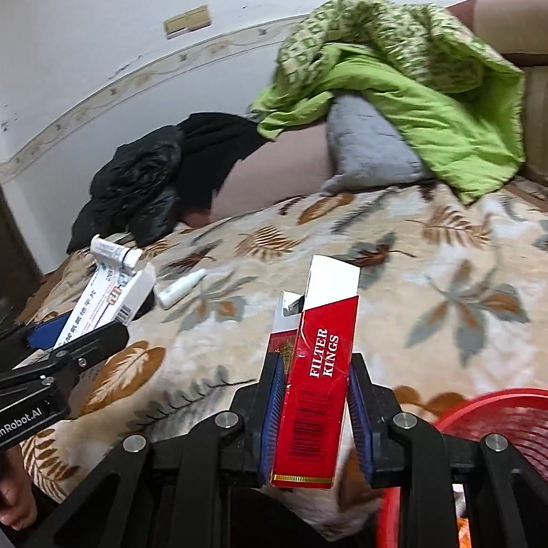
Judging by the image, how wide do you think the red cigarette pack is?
22 millimetres
